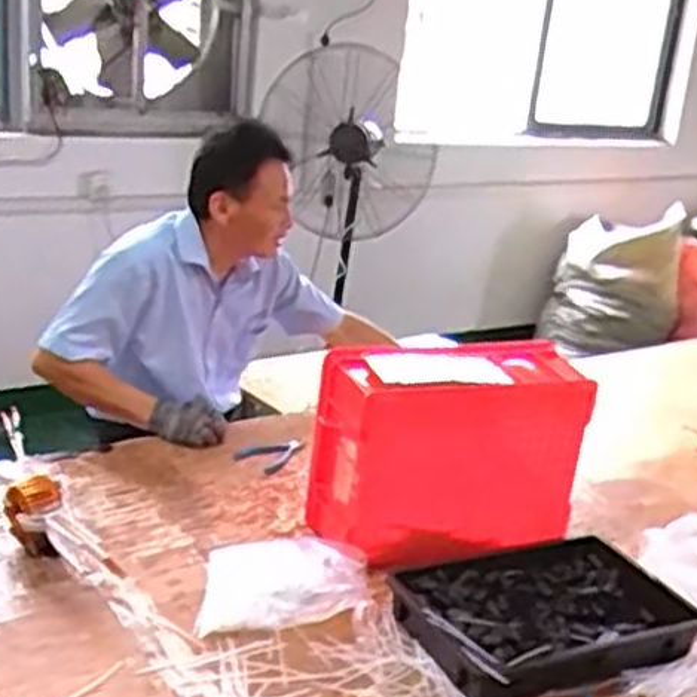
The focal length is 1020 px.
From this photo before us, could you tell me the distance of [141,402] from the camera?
1.80 m

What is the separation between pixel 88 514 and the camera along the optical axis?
1545mm

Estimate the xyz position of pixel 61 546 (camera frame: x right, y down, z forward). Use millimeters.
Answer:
(-399, 275, 1420)

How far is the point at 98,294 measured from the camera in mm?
1786

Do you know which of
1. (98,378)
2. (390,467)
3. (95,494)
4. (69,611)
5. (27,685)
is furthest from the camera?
(98,378)

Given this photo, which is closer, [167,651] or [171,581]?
[167,651]

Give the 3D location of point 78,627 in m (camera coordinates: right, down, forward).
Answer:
(-0.342, 0.353, 1.289)

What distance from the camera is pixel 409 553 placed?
4.948ft

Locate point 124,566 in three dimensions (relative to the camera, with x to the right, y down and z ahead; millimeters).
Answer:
(-309, 301, 1407)

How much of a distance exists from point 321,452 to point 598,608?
1.464 ft

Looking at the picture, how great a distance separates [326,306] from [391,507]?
0.78 m

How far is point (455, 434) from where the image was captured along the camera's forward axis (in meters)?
1.47

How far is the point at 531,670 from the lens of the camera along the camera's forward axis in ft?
3.98

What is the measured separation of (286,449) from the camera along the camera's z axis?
1850 millimetres

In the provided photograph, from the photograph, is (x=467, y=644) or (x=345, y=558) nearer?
(x=467, y=644)

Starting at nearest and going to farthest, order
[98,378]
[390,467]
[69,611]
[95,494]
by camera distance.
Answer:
1. [69,611]
2. [390,467]
3. [95,494]
4. [98,378]

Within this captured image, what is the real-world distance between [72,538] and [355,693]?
1.509ft

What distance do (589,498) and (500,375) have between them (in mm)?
395

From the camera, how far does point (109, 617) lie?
1310 mm

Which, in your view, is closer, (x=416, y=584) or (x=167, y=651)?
(x=167, y=651)

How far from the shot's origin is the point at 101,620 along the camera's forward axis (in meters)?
1.30

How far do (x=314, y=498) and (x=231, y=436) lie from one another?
411 mm

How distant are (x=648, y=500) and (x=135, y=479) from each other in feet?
2.92
